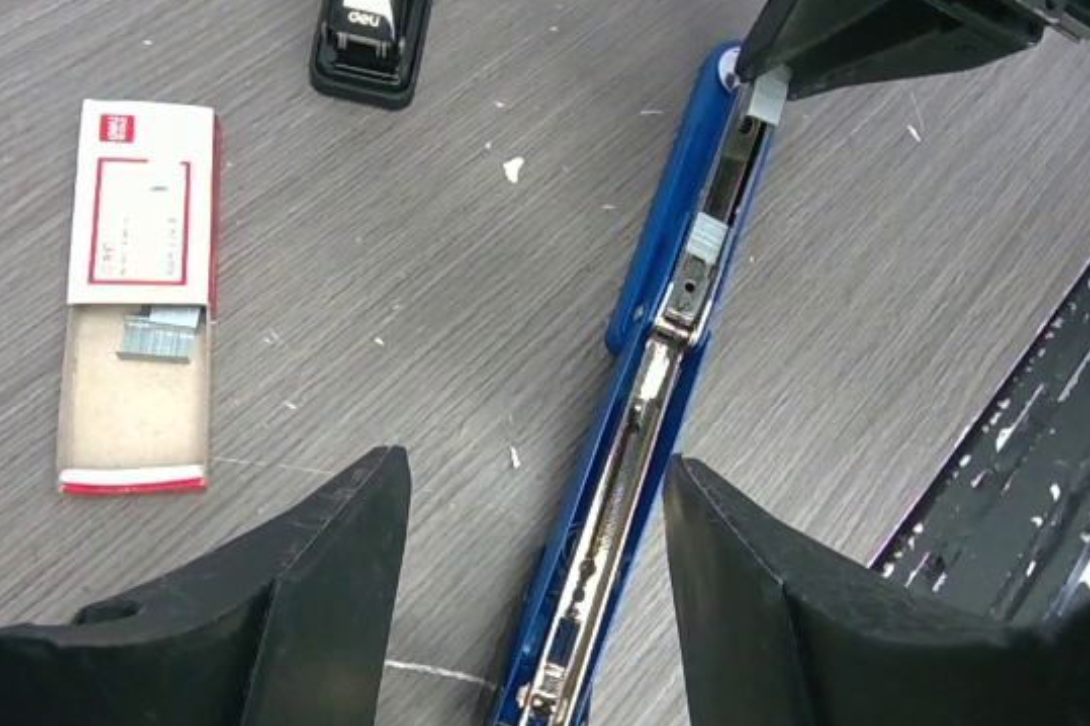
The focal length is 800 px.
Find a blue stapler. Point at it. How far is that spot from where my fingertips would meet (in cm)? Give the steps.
Where the fingertips would meet: pixel (532, 467), depth ≈ 14.9 cm
Blue stapler: pixel (658, 332), depth ≈ 25.1 cm
Ahead = object depth - fingertip depth = 25.1 - 14.9 = 10.2 cm
Right of the fingertips ≈ 3.8 cm
Down from the fingertips ≈ -3.1 cm
Distance = √(ahead² + right² + down²) = √(10.2² + 3.8² + (-3.1)²) = 11.3 cm
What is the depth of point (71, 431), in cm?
22.4
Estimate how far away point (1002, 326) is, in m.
0.326
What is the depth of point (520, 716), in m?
0.211
